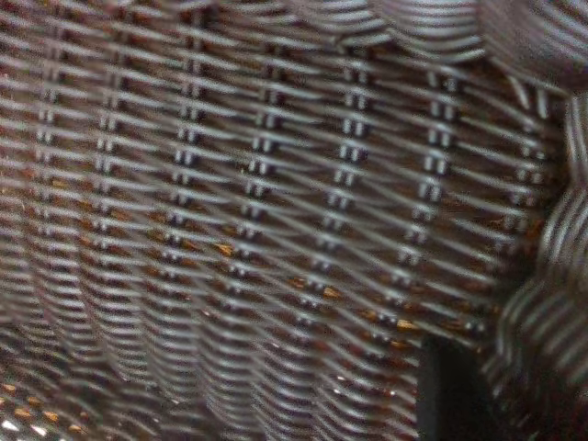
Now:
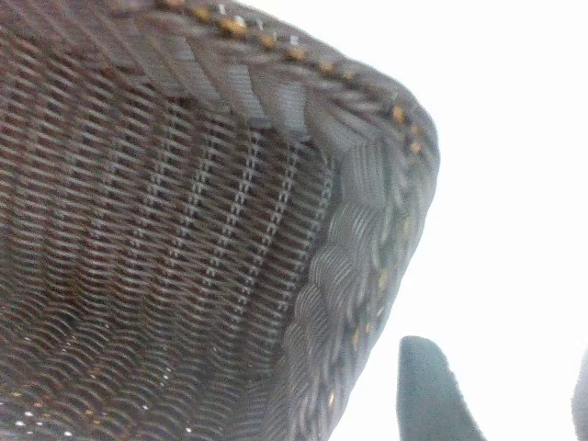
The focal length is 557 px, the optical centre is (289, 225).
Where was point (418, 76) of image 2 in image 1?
out of view
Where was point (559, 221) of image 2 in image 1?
out of view
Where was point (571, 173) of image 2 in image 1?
out of view
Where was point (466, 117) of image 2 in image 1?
out of view
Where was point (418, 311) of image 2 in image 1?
out of view
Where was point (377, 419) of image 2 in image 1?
out of view
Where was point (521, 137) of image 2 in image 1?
out of view
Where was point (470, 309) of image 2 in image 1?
out of view
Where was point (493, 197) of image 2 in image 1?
out of view
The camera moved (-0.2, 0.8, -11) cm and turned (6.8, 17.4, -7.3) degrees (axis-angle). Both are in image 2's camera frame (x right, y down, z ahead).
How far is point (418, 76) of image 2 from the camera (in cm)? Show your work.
In image 1: out of view, so can't triangulate
Depth ≈ 33.8 cm
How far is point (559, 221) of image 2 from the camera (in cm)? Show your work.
In image 1: out of view, so can't triangulate
Depth ≈ 33.3 cm
